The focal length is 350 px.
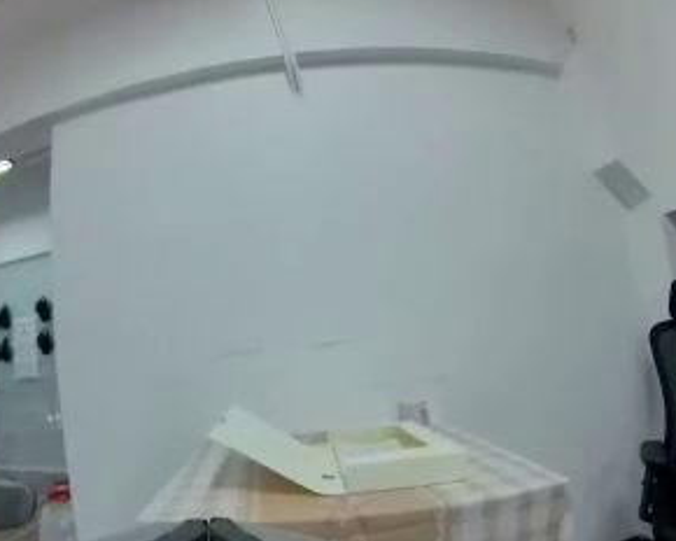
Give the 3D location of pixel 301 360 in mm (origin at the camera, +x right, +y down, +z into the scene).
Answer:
(-108, 287, 1127)

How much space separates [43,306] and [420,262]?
11.358ft

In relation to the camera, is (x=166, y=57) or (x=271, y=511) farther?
(x=166, y=57)

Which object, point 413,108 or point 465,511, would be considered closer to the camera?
point 465,511

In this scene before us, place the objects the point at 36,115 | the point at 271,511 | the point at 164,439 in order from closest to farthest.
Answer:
the point at 271,511 → the point at 164,439 → the point at 36,115

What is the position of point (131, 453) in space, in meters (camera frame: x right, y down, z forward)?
(-0.679, 0.624, 0.950)

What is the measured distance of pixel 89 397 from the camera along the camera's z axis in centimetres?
96.9

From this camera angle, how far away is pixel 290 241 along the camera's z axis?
47.76 inches

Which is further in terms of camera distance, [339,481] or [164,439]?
[164,439]

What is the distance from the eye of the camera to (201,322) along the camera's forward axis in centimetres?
110.1

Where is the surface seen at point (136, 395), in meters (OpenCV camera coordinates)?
(-0.668, 0.415, 1.004)

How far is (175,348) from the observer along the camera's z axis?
1067 millimetres

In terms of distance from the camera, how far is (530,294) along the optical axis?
1312 millimetres

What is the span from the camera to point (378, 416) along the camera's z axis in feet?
3.692

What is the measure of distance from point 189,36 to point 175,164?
611 millimetres

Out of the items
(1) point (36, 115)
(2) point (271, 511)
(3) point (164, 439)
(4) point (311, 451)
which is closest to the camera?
(2) point (271, 511)

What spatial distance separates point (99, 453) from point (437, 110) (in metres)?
1.816

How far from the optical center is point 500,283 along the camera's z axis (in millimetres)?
1300

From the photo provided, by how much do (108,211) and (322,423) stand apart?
1095 mm

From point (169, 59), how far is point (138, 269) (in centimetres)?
89.2

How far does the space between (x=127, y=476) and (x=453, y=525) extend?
1.051m

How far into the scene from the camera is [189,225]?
117.5 centimetres

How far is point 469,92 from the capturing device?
1.484 metres
